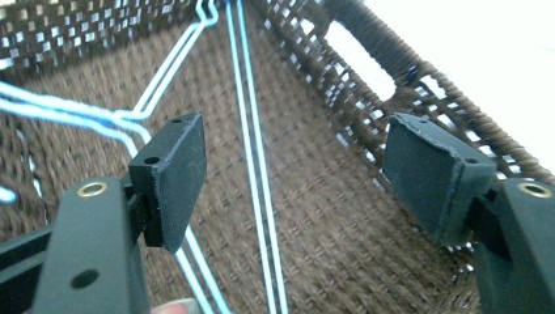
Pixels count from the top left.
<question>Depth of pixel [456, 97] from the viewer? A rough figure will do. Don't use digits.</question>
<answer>seventeen centimetres</answer>
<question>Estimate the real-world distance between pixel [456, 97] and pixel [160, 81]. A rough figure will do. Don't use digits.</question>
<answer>twenty-five centimetres</answer>
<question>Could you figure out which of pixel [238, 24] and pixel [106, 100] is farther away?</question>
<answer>pixel [238, 24]</answer>
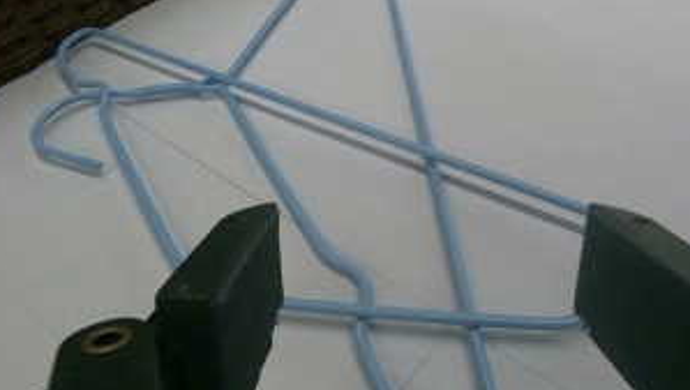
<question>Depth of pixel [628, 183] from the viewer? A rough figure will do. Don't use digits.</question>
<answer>twenty centimetres</answer>
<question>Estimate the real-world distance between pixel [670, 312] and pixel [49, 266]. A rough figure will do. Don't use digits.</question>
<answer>twenty-three centimetres</answer>
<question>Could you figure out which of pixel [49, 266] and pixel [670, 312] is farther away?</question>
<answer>pixel [49, 266]</answer>
